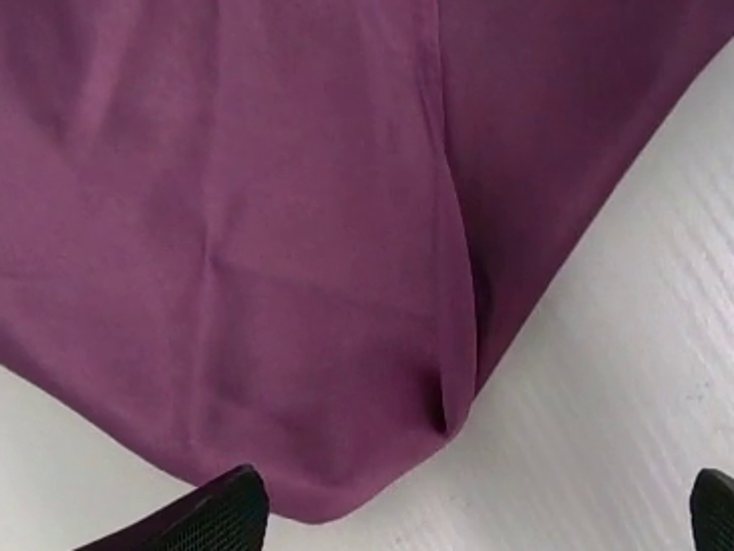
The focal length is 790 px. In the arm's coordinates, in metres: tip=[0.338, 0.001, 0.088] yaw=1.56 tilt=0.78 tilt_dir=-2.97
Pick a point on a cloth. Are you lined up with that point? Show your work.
Cloth: pixel (246, 173)
Spot straight below the gripper: (521, 424)
Error right in the image: about -0.079 m
Error up in the image: about 0.069 m
Image right, in the arm's axes = (cos(yaw), sin(yaw)) = (cos(1.56), sin(1.56)) = (0.011, 1.000)
Image up, in the arm's axes = (-sin(yaw), cos(yaw)) = (-1.000, 0.011)
Move = error right * image right + error up * image up = -0.079 * (0.011, 1.000) + 0.069 * (-1.000, 0.011) = (-0.070, -0.078) m
New position = tip + move = (0.338, 0.001) + (-0.070, -0.078) = (0.268, -0.077) m
Distance to move = sqrt((-0.070)^2 + (-0.078)^2) = 0.105 m
Lined up (within 0.02 m)? 0.105 >= 0.02, so no
